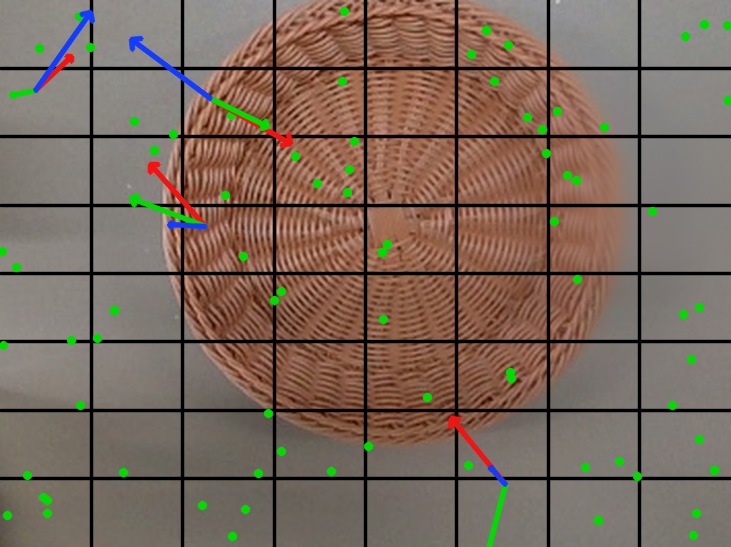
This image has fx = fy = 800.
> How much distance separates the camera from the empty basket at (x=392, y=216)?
55.5cm
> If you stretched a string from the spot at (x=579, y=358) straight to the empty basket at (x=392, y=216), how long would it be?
17.3cm
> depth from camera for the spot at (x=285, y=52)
51.1cm
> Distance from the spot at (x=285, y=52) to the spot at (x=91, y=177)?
17.3cm
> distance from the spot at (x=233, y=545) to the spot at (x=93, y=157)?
31.8cm
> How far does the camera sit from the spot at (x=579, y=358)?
58.1cm
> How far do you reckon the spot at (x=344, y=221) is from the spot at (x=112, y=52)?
19.8cm
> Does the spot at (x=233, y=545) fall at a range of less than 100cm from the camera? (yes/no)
yes
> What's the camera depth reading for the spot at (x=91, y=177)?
57.3cm
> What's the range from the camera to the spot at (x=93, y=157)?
57.0cm
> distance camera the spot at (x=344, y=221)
55.8cm
